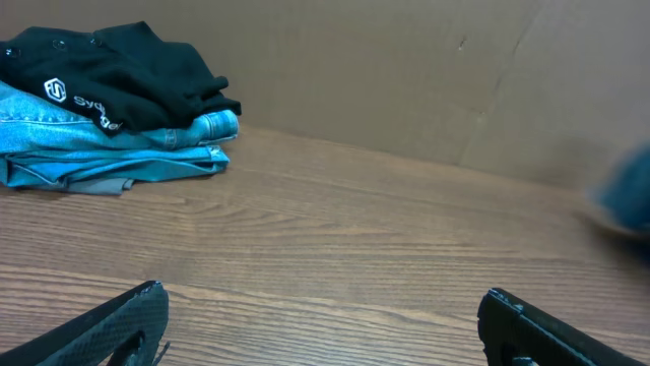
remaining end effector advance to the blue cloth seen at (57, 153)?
22.6cm.
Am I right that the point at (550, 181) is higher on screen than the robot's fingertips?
Yes.
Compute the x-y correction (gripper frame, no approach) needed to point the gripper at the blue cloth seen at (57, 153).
Left 26.1cm, down 4.0cm.
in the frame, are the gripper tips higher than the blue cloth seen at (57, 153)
No.
